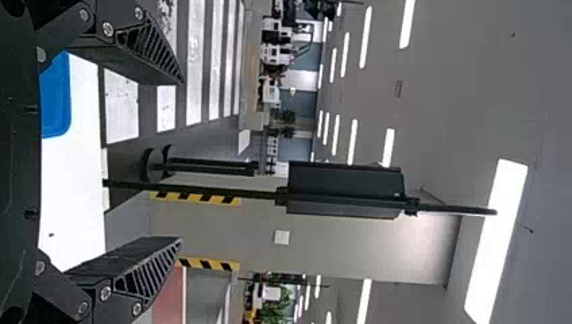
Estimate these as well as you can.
1. What's the range from the camera to point 458,135? [meters]
2.61 m.
2. Please report the distance between the lens and point 429,128. [meters]
3.13 m.
3. which is deeper point 487,195 or point 409,150
Point 409,150.
4. How far away from the viewer does point 57,166 sit? [meters]
0.49 m.
5. What depth does the camera see point 449,267 at? [meters]
2.51 m.
6. please estimate depth for point 360,93
[meters]
6.02 m.
